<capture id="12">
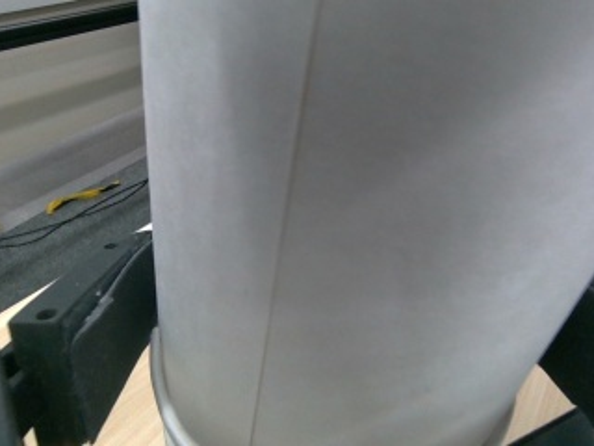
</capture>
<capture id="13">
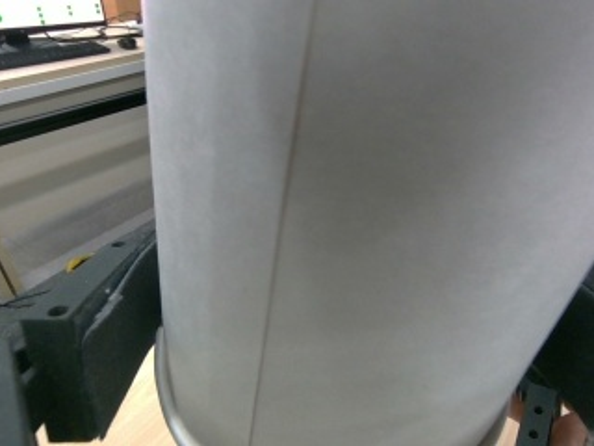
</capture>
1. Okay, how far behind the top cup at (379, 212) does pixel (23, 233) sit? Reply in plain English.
That's about 159.9 cm.
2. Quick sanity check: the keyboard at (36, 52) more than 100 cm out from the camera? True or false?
true
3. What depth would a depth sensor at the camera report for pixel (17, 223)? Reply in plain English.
Roughly 138.2 cm.
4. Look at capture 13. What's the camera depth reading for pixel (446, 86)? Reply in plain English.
Approximately 3.9 cm.
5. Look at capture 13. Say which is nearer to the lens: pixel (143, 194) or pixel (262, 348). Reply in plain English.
Pixel (262, 348) is closest.
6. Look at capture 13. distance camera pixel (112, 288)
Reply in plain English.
The camera is 7.2 cm from pixel (112, 288).
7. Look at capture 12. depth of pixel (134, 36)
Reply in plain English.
156.3 cm, roughly.
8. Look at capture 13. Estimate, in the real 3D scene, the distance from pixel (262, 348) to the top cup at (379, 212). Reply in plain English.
The distance is about 2.7 cm.
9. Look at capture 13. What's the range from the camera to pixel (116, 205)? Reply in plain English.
Its depth is about 195.2 cm.
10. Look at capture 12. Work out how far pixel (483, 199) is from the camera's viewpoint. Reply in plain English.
4.4 cm from the camera.
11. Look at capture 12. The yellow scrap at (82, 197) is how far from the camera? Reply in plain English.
Somewhere near 158.9 cm.
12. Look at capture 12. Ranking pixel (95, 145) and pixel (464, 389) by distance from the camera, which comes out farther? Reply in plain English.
Pixel (95, 145) is farther.
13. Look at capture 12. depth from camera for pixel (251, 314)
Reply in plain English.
Roughly 5.5 cm from the viewpoint.
